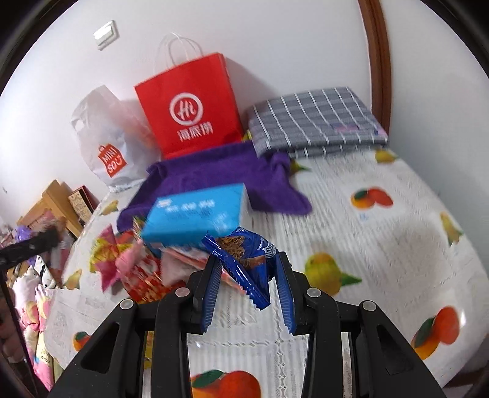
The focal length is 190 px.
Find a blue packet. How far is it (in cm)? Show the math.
Pixel: (245, 253)
Endpoints: (230, 275), (269, 242)
Size in pixels = √((269 - 230)² + (275 - 242)²) = 51 px
Real size ≈ 3.1 cm
Depth = focal length × real size / size in pixels = 190 × 3.1 / 51 = 11.5 cm
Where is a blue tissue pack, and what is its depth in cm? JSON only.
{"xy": [180, 219], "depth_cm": 24.4}
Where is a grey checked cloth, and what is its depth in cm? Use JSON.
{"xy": [328, 120], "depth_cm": 41.7}
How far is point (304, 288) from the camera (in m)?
0.077
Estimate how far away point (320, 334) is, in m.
0.049
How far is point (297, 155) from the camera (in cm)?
38.7
